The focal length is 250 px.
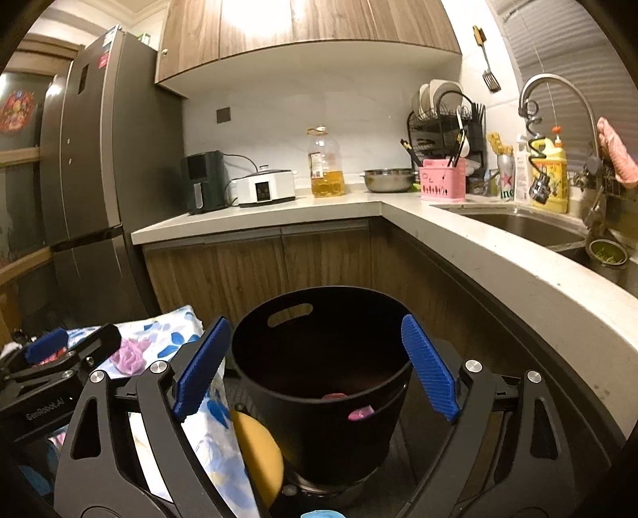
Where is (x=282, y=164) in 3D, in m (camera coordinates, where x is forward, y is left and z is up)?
(1.251, 0.182, 0.482)

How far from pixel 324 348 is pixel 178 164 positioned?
4.229 feet

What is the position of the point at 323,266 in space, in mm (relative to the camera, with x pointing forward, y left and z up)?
(839, -26, -44)

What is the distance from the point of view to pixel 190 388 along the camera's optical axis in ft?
0.220

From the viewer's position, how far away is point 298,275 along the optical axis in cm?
85.0

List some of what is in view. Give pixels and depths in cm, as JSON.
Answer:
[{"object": "counter", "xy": [459, 238], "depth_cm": 29.0}]

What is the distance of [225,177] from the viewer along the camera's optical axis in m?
1.212

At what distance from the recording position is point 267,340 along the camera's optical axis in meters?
0.352

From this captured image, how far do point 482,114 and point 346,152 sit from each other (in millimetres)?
752

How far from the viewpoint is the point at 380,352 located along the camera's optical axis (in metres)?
0.352

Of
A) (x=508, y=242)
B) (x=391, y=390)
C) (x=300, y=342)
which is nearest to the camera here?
(x=391, y=390)

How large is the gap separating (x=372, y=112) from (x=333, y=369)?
128.4 centimetres

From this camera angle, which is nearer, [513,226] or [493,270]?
[493,270]

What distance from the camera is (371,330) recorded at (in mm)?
359

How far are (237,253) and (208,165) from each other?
551 mm

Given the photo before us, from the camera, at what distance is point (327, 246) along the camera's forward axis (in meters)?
0.818

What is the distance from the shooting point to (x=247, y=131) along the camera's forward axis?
120.1 cm

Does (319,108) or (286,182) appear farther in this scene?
(319,108)
